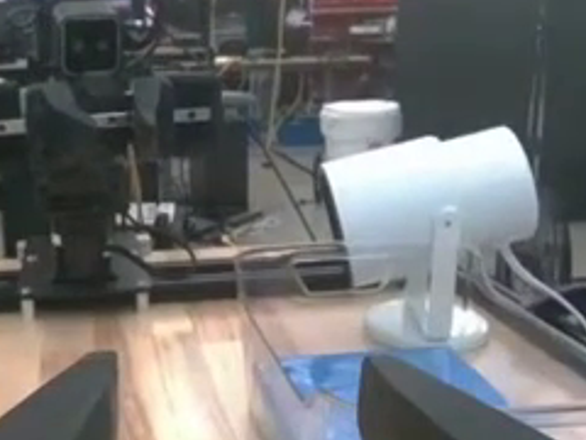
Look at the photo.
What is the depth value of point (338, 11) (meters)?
About 4.769 m.

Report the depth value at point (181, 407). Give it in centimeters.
About 54.5 cm.

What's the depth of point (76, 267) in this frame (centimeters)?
About 72.6 cm.

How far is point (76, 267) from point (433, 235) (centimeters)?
About 32.5 cm.

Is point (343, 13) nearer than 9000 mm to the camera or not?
Yes.

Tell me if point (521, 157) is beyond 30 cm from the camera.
Yes.

